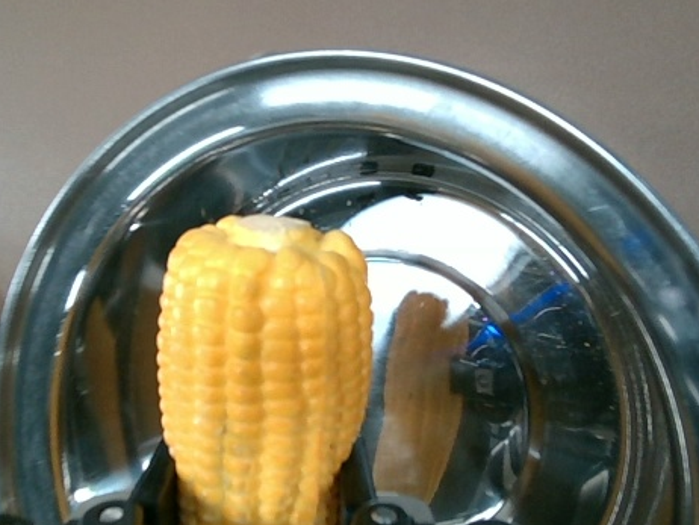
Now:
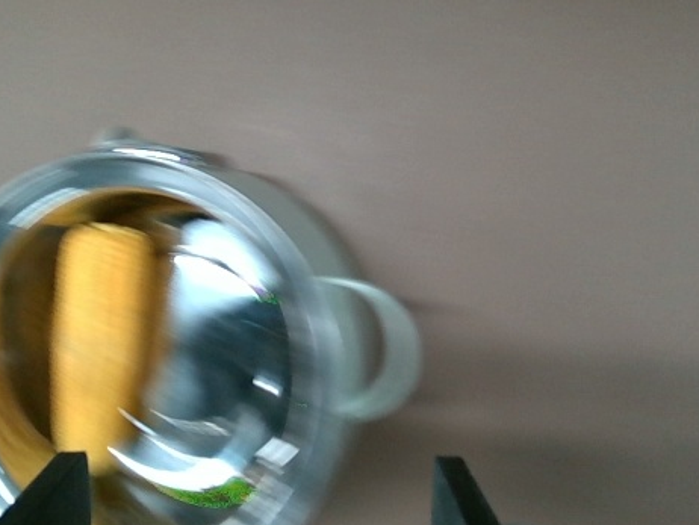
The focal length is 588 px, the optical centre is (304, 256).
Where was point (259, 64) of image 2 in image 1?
out of view
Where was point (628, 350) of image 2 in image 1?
out of view
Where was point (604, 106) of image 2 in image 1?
out of view
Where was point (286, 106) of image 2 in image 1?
[502, 19]
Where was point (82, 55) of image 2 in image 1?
[204, 5]
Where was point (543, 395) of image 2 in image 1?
out of view
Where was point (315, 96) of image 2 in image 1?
out of view
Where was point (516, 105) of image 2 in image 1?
out of view
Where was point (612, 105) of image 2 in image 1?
out of view
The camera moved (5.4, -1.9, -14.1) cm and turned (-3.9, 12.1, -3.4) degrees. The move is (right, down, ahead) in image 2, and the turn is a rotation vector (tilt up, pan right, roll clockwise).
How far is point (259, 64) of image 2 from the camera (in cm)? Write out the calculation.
In image 1: out of view, so can't triangulate
Depth ≈ 42.4 cm
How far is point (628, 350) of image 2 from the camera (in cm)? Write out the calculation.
In image 1: out of view, so can't triangulate
Depth ≈ 37.7 cm
